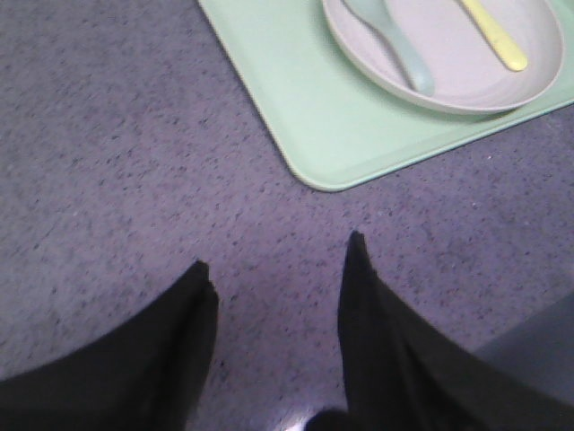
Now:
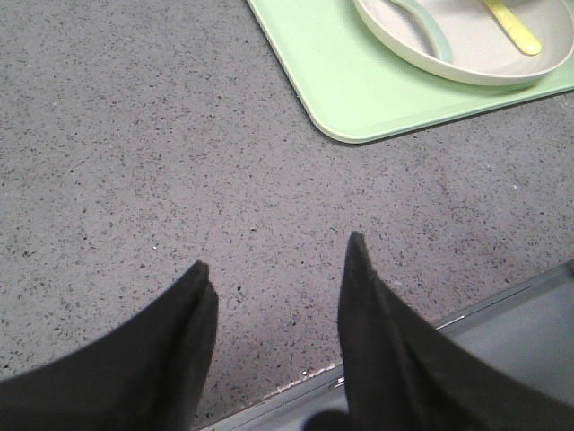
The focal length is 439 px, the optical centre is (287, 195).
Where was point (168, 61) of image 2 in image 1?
[130, 105]
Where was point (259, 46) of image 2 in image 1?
[228, 79]
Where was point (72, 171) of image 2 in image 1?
[33, 248]
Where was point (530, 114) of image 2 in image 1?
[515, 139]
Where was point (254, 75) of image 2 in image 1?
[225, 115]
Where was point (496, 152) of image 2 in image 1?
[481, 186]
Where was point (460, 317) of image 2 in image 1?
hidden
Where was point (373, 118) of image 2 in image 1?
[354, 158]
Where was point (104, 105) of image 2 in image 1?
[64, 165]
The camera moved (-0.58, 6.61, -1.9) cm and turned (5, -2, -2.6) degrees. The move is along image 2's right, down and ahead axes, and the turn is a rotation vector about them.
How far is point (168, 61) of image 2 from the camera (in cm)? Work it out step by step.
In image 1: (130, 105)
Lens distortion: small
Without the rotation = (130, 105) rotated by (-5, 2, 2.6) degrees = (152, 139)
Shift in y = 139 - 61 = 78 px
Pixels from centre = 139 - 195 = -56 px
Depth = (focal length · move down - pixels from centre · move ahead) / shift = (439 · 6.61 - (-56) · (-1.9)) / 78 = (2901.79 - 106.4) / 78 = 2795.39 / 78 = 35.8 cm
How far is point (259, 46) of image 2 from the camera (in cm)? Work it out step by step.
In image 1: (228, 79)
Lens distortion: small
Without the rotation = (228, 79) rotated by (-5, 2, 2.6) degrees = (249, 117)
Shift in y = 117 - 46 = 71 px
Pixels from centre = 117 - 195 = -78 px
Depth = (focal length · move down - pixels from centre · move ahead) / shift = (439 · 6.61 - (-78) · (-1.9)) / 71 = (2901.79 - 148.2) / 71 = 2753.59 / 71 = 38.8 cm
